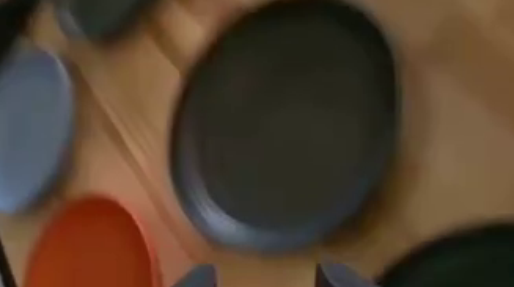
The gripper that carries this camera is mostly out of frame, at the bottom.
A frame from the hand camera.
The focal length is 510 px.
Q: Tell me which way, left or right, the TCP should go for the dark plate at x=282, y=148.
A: Right
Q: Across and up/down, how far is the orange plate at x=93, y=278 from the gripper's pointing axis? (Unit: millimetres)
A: 131 millimetres to the left and 193 millimetres down
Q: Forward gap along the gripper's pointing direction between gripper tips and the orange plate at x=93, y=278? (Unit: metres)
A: Around 0.338 metres
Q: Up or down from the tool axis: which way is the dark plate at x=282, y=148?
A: Down
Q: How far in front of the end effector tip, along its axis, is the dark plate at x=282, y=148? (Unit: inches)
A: Around 10.8 inches
